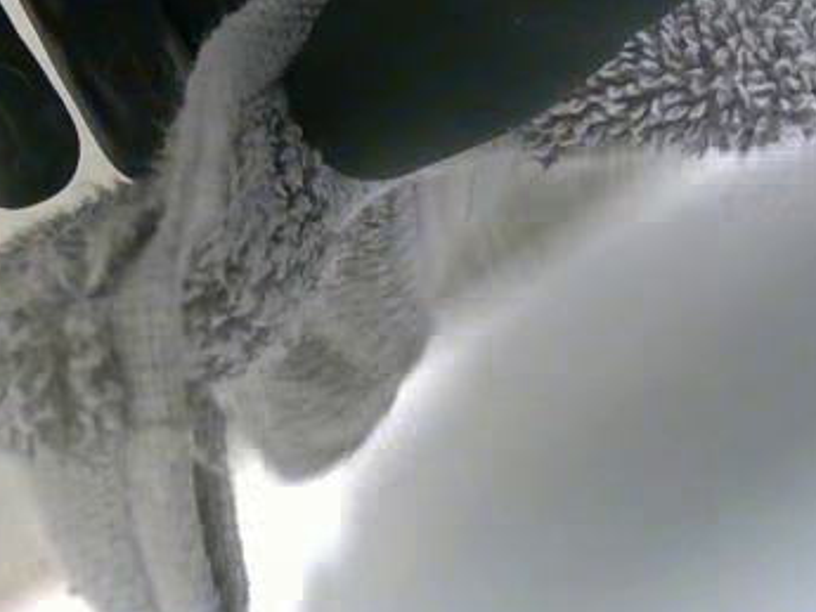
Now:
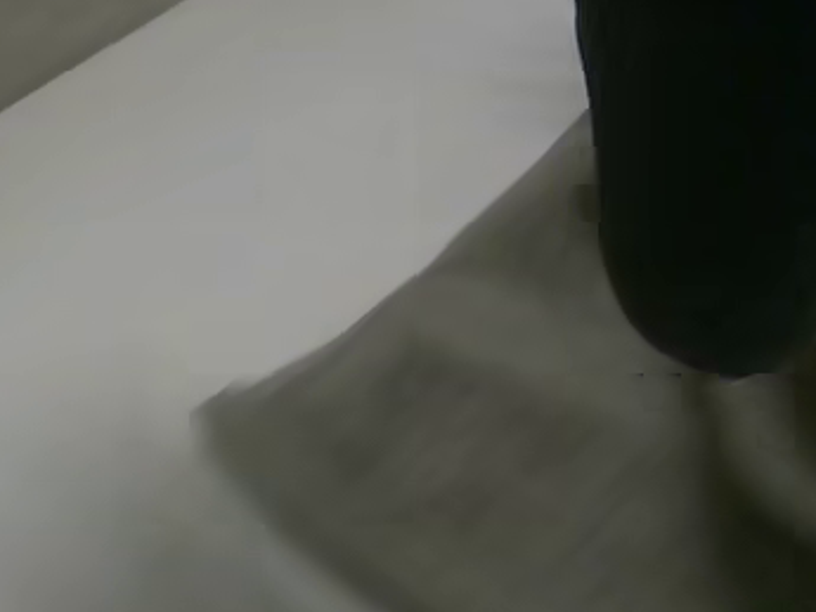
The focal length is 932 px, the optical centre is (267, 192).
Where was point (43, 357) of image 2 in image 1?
[774, 513]
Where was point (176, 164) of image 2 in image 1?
out of view
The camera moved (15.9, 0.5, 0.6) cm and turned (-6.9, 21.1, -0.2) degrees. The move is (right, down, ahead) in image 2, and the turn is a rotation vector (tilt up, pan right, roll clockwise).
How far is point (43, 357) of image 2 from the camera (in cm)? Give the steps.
Same point in image 1: (774, 513)
Lens distortion: small
Corrected for the turn = (774, 513) rotated by (6.9, -21.1, 0.2) degrees = (379, 364)
Parallax in x = 379 - 43 = 336 px
Pixels from centre = 379 - 267 = 112 px
Depth = (focal length · move right - pixels from centre · move ahead) / parallax = (932 · 15.9 - 112 · 0.6) / 336 = (14818.8 - 67.2) / 336 = 14751.6 / 336 = 43.9 cm
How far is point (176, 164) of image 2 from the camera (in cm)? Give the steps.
Same point in image 1: out of view, so can't triangulate
Depth ≈ 54.2 cm
